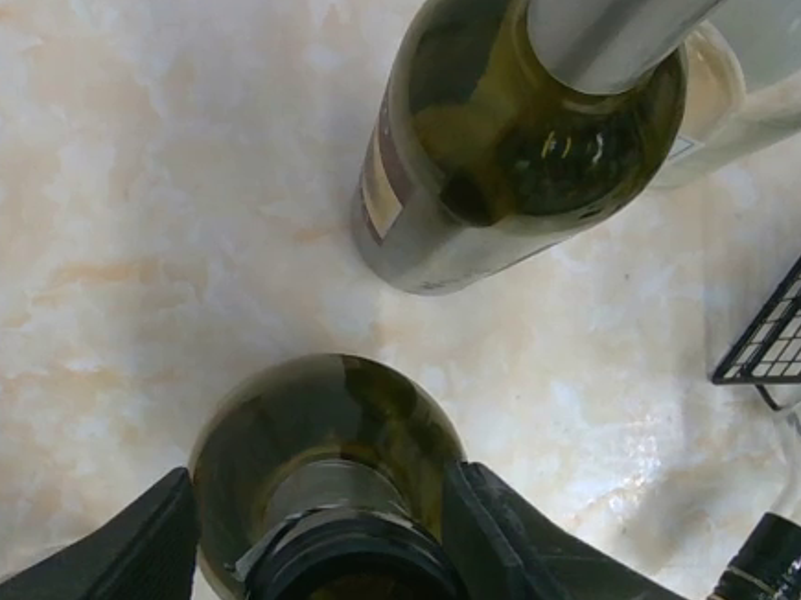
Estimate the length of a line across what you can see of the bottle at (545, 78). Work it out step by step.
Actual span ≈ 6.9 cm
Opposite edges: (424, 3), (665, 153)
Span in pixels = √((665 - 424)² + (153 - 3)²) = 284 px
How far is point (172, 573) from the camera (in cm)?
11.5
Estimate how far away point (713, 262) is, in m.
0.389
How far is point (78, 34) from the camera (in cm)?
37.9
